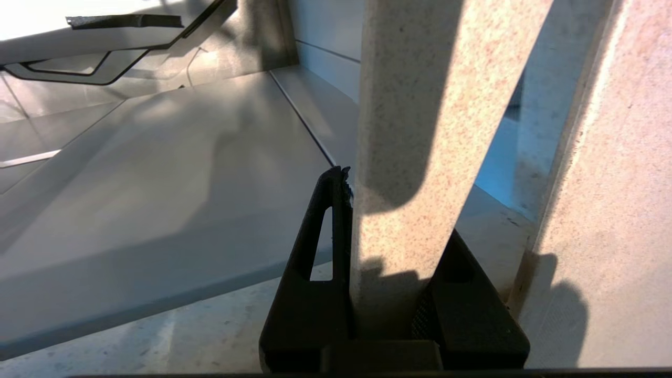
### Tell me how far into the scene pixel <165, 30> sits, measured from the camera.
approx. 53 centimetres

